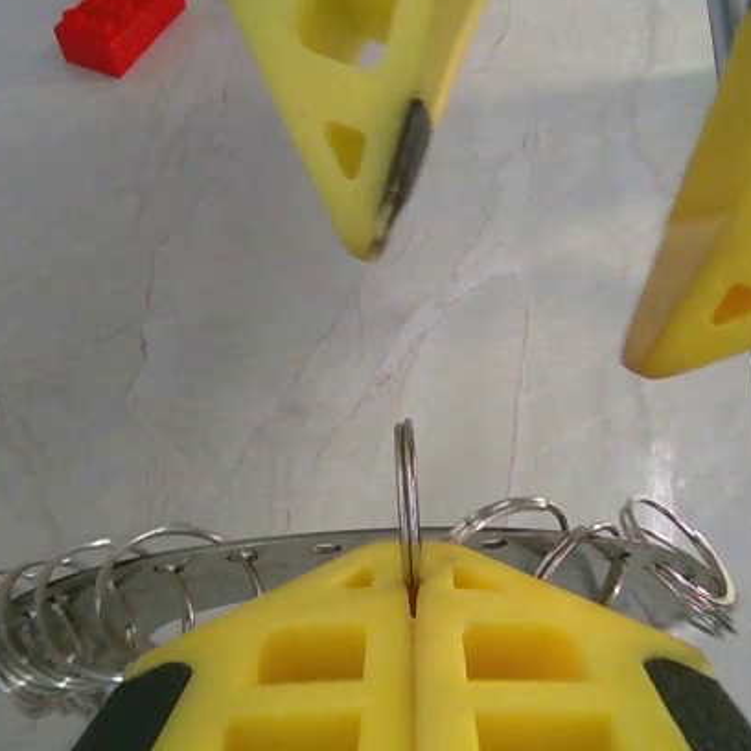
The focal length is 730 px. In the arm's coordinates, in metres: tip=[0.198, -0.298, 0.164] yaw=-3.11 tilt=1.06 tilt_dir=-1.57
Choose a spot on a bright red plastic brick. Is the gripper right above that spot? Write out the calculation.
Bright red plastic brick: pixel (118, 19)
Spot straight below the gripper: (390, 709)
Error right in the picture: about -0.133 m
Error up in the picture: about 0.287 m
Picture right, in the arm's axes = (cos(yaw), sin(yaw)) = (cos(-3.11), sin(-3.11)) = (-1.000, -0.032)
Picture up, in the arm's axes = (-sin(yaw), cos(yaw)) = (0.032, -1.000)
Move = error right * picture right + error up * picture up = -0.133 * (-1.000, -0.032) + 0.287 * (0.032, -1.000) = (0.142, -0.283) m
New position = tip + move = (0.198, -0.298) + (0.142, -0.283) = (0.340, -0.581) m
Length of the move = sqrt(0.142^2 + (-0.283)^2) = 0.317 m
Lined up (within 0.02 m)? 0.317 >= 0.02, so no
